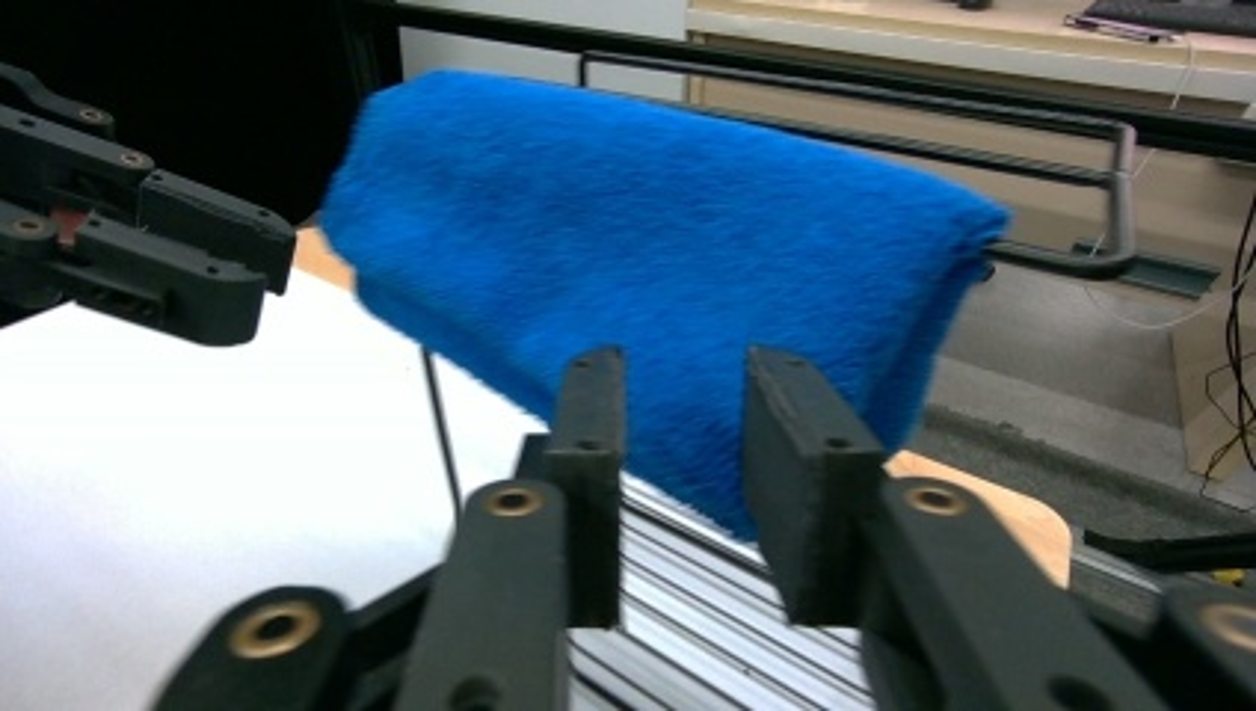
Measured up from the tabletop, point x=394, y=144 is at 26.1 centimetres.
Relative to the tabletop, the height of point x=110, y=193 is 24.6 centimetres.
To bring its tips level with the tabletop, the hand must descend 24.6 centimetres.
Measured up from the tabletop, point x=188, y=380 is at 0.0 centimetres.
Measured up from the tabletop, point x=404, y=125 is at 26.6 centimetres.
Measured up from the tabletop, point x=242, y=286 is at 23.1 centimetres.
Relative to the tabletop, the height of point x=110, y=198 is 24.4 centimetres.
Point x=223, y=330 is 21.9 centimetres above the tabletop.
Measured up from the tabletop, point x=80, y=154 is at 25.6 centimetres.
